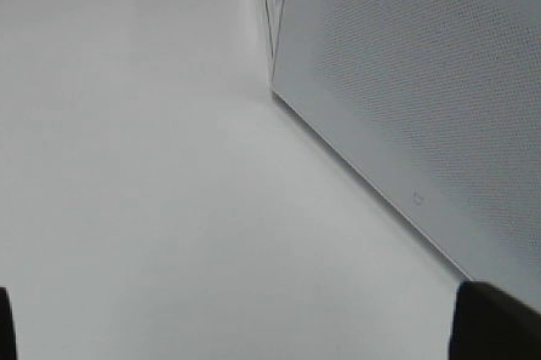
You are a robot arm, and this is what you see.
TCP to the white microwave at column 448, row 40 along tool axis: 257mm
gripper lateral delta to the white microwave: 130mm to the right
vertical error from the gripper axis to the white microwave, wrist view: 18mm up
